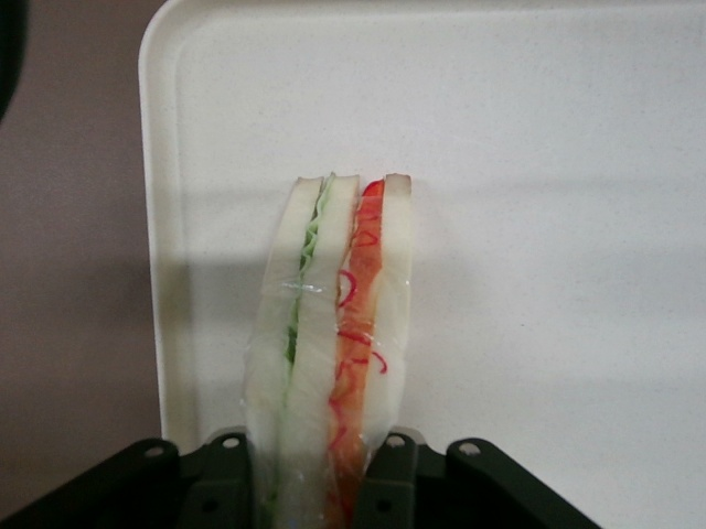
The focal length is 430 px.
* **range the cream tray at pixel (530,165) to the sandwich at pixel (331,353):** 12.3 cm.
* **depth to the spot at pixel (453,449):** 11.3 cm.
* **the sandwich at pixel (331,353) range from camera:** 12.8 cm.
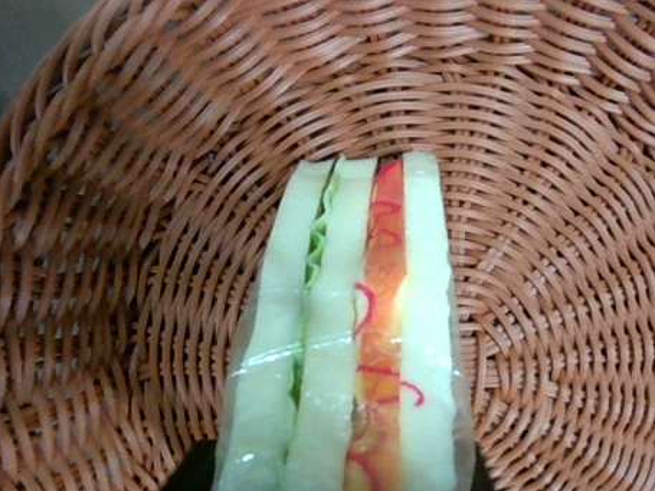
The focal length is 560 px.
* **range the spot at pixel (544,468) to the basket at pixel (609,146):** 12.0 cm.
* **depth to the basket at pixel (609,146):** 19.2 cm.
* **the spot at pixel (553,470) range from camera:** 19.2 cm.
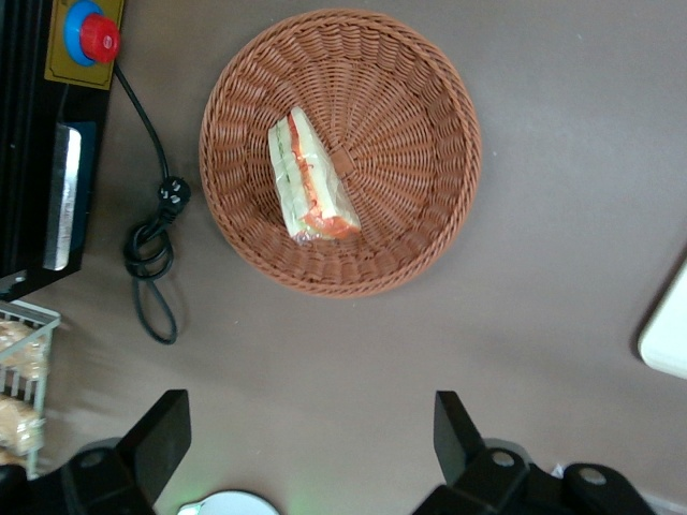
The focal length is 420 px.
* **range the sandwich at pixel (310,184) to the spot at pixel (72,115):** 25.6 cm.
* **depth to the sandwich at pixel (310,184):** 39.3 cm.
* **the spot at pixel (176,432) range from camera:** 13.7 cm.
